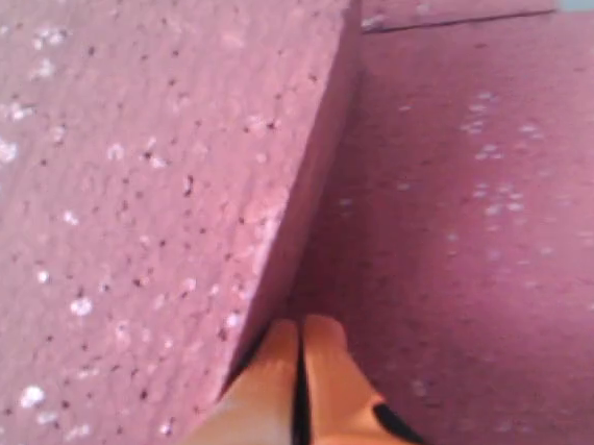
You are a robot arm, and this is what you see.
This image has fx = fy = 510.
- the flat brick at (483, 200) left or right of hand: right
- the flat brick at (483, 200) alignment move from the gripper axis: right 5 cm; up 3 cm
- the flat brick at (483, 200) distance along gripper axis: 3 cm
